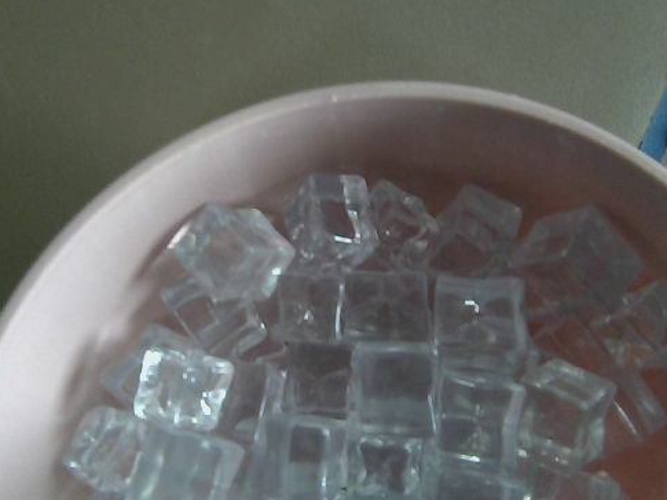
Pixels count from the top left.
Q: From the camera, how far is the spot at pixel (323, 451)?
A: 17.7 centimeters.
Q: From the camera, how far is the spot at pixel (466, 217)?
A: 18.8 centimeters.
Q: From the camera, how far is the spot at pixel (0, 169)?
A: 23.2 centimeters.
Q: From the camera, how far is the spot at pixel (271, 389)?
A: 17.9 centimeters.
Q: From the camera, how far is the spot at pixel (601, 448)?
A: 18.8 centimeters.
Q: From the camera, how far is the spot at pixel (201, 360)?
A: 17.8 centimeters.
